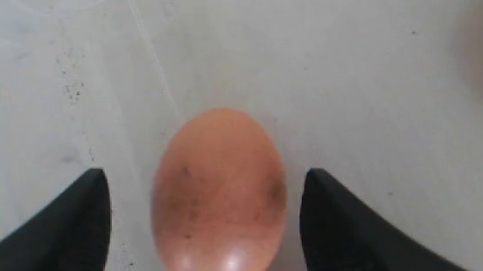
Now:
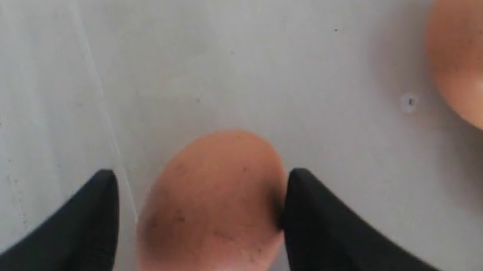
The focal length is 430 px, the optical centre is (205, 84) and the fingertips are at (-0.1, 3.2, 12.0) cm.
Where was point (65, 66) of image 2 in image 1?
[144, 96]
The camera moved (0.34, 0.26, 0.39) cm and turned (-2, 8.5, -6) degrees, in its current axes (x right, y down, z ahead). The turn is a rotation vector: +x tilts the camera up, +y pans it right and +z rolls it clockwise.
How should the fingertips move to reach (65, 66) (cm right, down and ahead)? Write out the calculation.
Same point in image 1: (144, 96)
Lens distortion: small, but the parallax is too slight for a reliable depth
Estimated depth ≈ 16.6 cm
Right of the camera = (x - centre x) * depth / focal length = (65 - 205) * 16.6 / 430 = -5.4 cm
Down from the camera = (y - centre y) * depth / focal length = (66 - 84) * 16.6 / 430 = -0.7 cm
Offset = (right, down, depth) - fingertips = (-5.4, -0.7, 16.6) - (-0.1, 3.2, 12.0) = (-5.3, -3.9, 4.6) cm
Between the fingers? no
